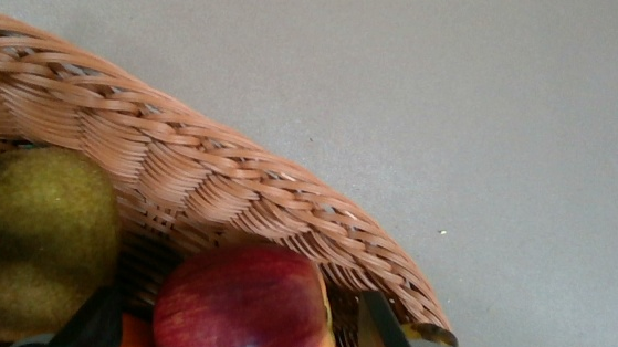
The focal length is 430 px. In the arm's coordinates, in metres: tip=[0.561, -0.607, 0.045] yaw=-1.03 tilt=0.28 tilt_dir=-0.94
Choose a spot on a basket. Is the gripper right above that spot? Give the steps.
Basket: at (199, 188)
Where the gripper would land: (240, 317)
Error right in the image ~ -0.012 m
Error up in the image ~ 0.049 m
Image right, in the arm's axes = (cos(yaw), sin(yaw)) = (cos(-1.03), sin(-1.03)) = (0.515, -0.857)
Image up, in the arm's axes = (-sin(yaw), cos(yaw)) = (0.857, 0.515)
Move = error right * image right + error up * image up = -0.012 * (0.515, -0.857) + 0.049 * (0.857, 0.515) = (0.036, 0.036) m
Goal = tip + move = (0.561, -0.607) + (0.036, 0.036) = (0.597, -0.571) m
Distance to move = sqrt(0.036**2 + 0.036**2) = 0.051 m
Lined up (within 0.02 m)? 0.051 >= 0.02, so no
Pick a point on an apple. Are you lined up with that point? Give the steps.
Apple: at (245, 344)
Where the gripper would land: (240, 317)
Error right in the image ~ -0.005 m
Error up in the image ~ 0.004 m
Image right, in the arm's axes = (cos(yaw), sin(yaw)) = (cos(-1.03), sin(-1.03)) = (0.515, -0.857)
Image up, in the arm's axes = (-sin(yaw), cos(yaw)) = (0.857, 0.515)
Move = error right * image right + error up * image up = -0.005 * (0.515, -0.857) + 0.004 * (0.857, 0.515) = (0.001, 0.006) m
Goal = tip + move = (0.561, -0.607) + (0.001, 0.006) = (0.562, -0.601) m
Distance to move = sqrt(0.001**2 + 0.006**2) = 0.006 m
Lined up (within 0.02 m)? 0.006 < 0.02, so yes
